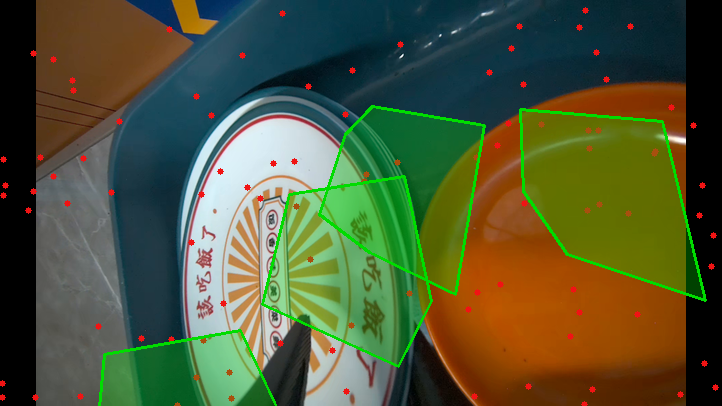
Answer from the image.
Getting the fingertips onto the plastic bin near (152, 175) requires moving 5.9 inches left, 0.9 inches up and 4.0 inches forward.
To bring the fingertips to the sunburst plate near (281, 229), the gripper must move 1.6 inches left, 0.4 inches up and 2.0 inches forward.
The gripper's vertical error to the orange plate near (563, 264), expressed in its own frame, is 0.5 inches up.
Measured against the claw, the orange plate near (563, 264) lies right.
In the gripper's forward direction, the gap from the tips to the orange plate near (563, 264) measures 0.8 inches.
